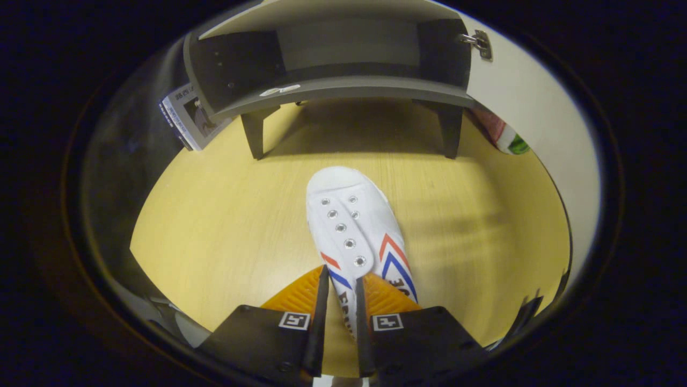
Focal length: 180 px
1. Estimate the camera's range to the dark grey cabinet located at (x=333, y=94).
~0.165 meters.
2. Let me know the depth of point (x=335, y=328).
~0.138 meters.
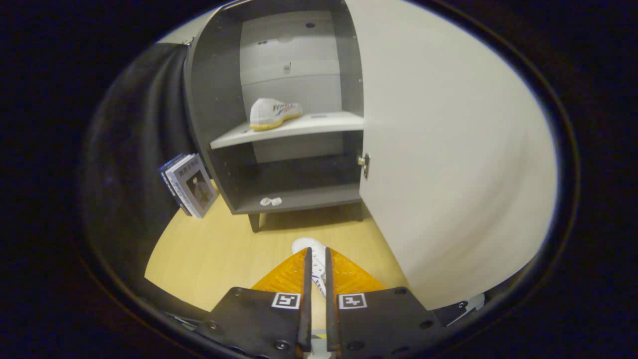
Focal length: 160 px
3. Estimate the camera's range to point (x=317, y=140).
~0.602 meters.
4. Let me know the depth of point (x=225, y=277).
~0.327 meters.
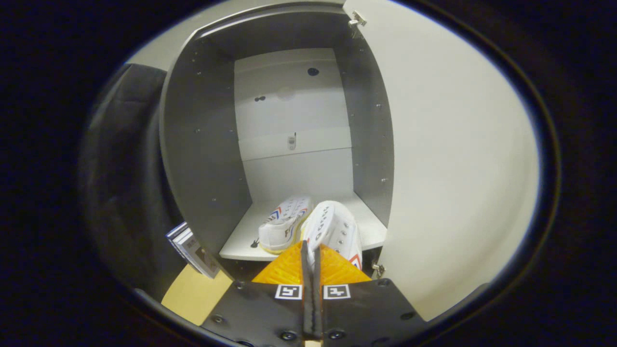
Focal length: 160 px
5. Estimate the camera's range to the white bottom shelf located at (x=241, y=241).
~0.277 meters.
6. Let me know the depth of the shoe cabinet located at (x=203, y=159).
~0.257 meters.
